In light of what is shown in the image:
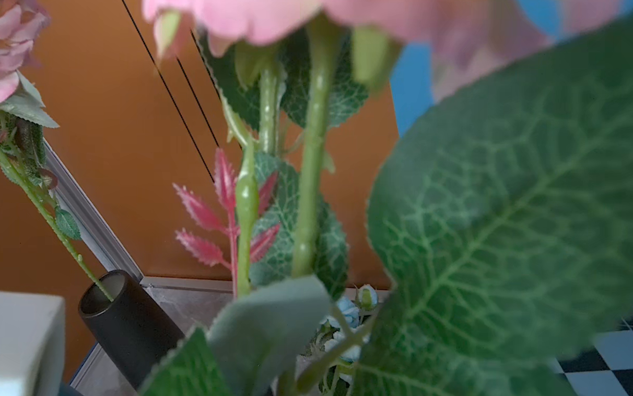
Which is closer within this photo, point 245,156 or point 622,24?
point 622,24

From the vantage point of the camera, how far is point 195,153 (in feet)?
1.661

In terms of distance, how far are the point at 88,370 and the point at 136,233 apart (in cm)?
25.5

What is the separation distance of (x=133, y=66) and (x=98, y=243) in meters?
0.414

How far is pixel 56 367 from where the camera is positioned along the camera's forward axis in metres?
0.080

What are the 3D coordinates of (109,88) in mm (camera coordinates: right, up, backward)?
(-305, 151, -465)

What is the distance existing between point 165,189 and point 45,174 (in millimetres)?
339

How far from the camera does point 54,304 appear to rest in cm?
7.8

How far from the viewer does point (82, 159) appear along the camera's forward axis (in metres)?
0.572

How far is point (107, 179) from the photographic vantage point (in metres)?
0.589

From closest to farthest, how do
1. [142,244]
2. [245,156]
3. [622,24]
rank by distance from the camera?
[622,24], [245,156], [142,244]

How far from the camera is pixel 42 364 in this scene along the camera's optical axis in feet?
0.229

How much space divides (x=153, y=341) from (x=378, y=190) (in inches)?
16.84

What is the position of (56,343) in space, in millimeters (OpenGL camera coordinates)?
(-66, -35, -78)

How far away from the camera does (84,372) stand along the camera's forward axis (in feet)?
1.953

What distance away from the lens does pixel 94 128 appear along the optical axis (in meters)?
0.520

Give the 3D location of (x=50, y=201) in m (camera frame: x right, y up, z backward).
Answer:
(-0.224, -0.003, -0.257)

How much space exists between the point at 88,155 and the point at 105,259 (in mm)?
247

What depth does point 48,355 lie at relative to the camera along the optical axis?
74 millimetres

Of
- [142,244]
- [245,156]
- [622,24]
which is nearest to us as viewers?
[622,24]

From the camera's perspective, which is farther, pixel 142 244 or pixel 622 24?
pixel 142 244

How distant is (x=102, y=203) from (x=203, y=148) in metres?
0.309
